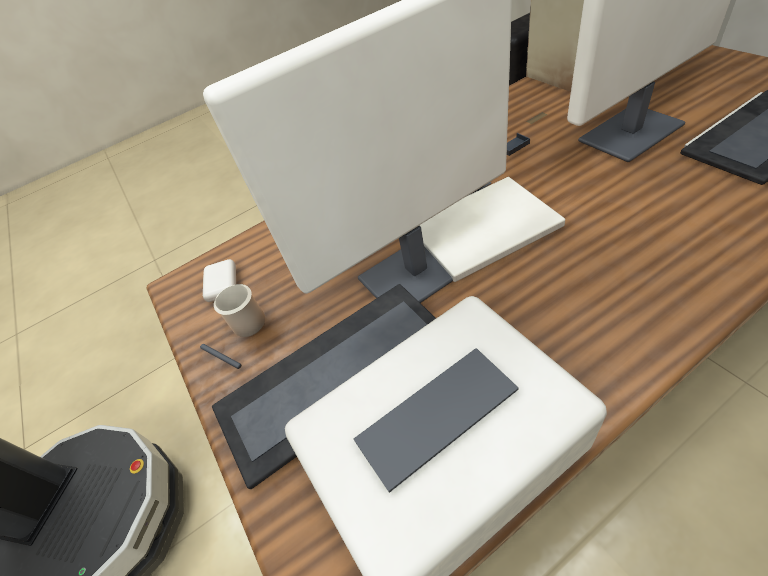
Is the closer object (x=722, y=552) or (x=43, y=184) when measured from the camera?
(x=722, y=552)

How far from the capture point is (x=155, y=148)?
11.681 feet

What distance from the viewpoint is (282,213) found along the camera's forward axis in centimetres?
77.8

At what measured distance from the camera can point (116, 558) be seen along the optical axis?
130.9cm

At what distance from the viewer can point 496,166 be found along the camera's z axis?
1040mm

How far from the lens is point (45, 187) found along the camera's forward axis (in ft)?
11.356

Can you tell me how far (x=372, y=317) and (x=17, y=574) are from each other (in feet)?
4.460

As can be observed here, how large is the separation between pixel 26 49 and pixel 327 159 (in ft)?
12.049

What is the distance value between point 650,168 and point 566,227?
13.30 inches

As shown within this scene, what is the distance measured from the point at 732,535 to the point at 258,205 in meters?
1.591

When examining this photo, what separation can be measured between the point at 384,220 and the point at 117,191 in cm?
305.6

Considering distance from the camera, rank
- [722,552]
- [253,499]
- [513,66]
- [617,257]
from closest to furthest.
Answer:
1. [253,499]
2. [617,257]
3. [722,552]
4. [513,66]

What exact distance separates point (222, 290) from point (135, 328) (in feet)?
4.914

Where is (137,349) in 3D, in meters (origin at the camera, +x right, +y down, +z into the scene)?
(-1.215, 0.303, 2.174)

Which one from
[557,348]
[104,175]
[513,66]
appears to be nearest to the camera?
[557,348]

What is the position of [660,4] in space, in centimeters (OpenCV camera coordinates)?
(65.5, -67.1, 104.4)

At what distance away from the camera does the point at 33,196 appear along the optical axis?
3.400 m

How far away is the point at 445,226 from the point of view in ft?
3.916

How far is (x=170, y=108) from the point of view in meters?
3.828

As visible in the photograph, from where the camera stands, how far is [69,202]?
3.240 metres

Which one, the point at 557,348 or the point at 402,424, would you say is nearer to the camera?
the point at 402,424

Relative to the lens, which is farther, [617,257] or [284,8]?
[284,8]

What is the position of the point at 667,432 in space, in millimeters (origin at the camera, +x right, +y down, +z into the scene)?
(961, 490, 1495)
